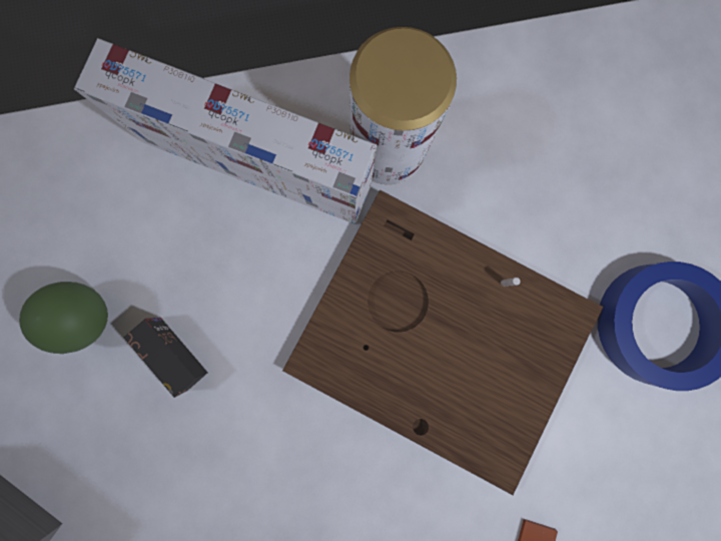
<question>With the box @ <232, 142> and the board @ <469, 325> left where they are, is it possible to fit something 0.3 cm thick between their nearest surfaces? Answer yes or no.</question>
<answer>yes</answer>
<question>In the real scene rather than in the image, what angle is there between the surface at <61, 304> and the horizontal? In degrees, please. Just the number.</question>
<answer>35</answer>
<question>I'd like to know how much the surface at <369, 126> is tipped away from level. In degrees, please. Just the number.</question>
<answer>90</answer>
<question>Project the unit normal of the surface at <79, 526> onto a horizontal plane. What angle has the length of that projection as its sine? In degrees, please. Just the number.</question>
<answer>0</answer>
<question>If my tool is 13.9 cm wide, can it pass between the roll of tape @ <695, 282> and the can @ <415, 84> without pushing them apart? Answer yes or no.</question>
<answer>yes</answer>
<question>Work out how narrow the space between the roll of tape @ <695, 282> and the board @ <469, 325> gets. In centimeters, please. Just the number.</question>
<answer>0.4</answer>
